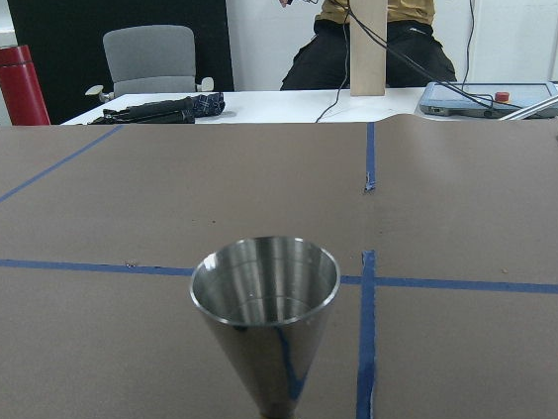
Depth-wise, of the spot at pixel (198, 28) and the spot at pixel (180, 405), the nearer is the spot at pixel (180, 405).
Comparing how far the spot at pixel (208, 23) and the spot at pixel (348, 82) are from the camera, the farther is the spot at pixel (208, 23).
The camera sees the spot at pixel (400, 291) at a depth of 0.3 meters.
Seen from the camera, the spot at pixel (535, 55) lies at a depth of 2.3 meters.
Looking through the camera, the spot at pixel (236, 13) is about 2.4 meters away.
